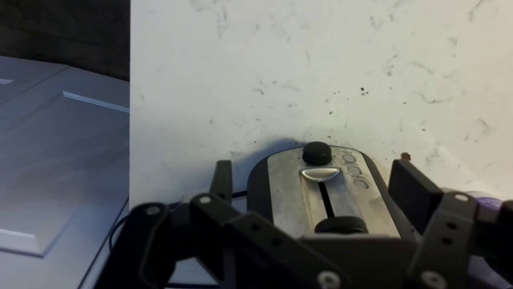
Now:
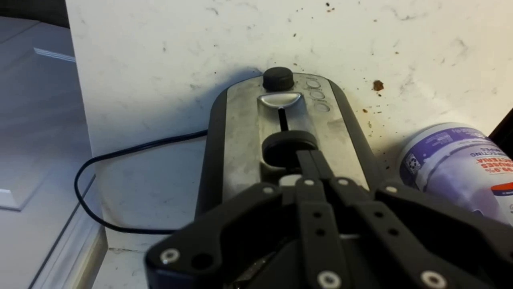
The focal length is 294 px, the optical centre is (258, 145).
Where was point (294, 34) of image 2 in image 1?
[330, 112]
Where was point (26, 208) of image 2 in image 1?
[48, 255]
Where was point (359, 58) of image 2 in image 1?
[389, 133]
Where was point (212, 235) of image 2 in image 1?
on the gripper
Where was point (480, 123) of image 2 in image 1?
[502, 193]
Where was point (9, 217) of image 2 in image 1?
[32, 263]
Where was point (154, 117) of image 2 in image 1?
[193, 178]
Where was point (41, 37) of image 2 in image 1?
[70, 81]
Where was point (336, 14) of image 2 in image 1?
[369, 96]
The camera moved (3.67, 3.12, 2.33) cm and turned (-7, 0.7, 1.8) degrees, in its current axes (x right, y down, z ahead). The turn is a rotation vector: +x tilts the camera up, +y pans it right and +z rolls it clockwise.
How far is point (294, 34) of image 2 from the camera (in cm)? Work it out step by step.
Same point in image 1: (330, 112)
Lens distortion: small
Without the rotation = (330, 112) rotated by (7, -0.7, -1.8) degrees = (326, 73)
Shift in y = 73 - 34 = 39 px
Pixels from centre = 73 - 145 = -72 px
Depth = (focal length * move down - pixels from centre * move ahead) / shift = (294 * 3.12 - (-72) * 2.33) / 39 = (917.28 - (-167.76)) / 39 = 1085.04 / 39 = 27.8 cm
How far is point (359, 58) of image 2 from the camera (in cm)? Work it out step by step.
Same point in image 1: (389, 133)
Lens distortion: small
Without the rotation = (389, 133) rotated by (7, -0.7, -1.8) degrees = (385, 93)
Shift in y = 93 - 58 = 35 px
Pixels from centre = 93 - 145 = -52 px
Depth = (focal length * move down - pixels from centre * move ahead) / shift = (294 * 3.12 - (-52) * 2.33) / 35 = (917.28 - (-121.16)) / 35 = 1038.44 / 35 = 29.7 cm
